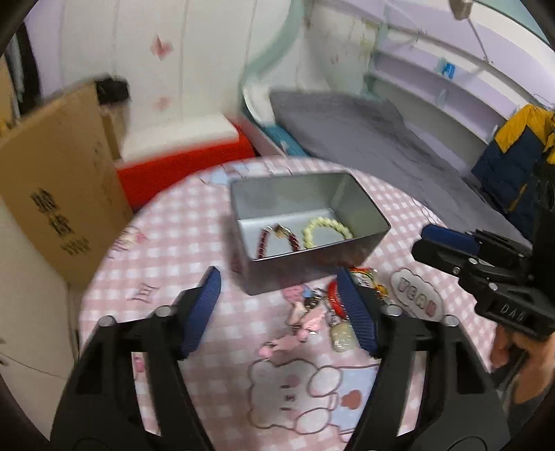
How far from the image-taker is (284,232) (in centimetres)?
24.9

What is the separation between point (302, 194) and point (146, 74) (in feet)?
3.941

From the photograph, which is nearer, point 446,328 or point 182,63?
point 446,328

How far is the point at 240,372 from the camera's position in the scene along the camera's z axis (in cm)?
14.1

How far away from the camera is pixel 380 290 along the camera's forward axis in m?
0.207

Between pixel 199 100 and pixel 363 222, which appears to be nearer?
pixel 363 222

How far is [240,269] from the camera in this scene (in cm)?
20.2

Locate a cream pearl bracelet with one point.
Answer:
[326,231]

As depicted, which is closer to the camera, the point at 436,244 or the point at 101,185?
the point at 436,244

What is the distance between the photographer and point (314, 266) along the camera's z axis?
0.187 m

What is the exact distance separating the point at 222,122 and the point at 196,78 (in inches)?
12.95

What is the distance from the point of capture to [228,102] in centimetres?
122.4

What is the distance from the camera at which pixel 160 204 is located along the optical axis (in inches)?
9.92

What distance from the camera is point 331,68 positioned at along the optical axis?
1341 mm

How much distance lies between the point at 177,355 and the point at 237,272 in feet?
0.501

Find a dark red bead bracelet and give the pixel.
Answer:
(279,233)

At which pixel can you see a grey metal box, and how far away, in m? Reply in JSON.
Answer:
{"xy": [368, 208], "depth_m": 0.221}

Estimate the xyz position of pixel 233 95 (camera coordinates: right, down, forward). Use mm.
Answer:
(-294, -758, 1202)

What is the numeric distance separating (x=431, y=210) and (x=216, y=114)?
1.299 meters

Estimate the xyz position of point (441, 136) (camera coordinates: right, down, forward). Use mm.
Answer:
(1197, -571, 1171)
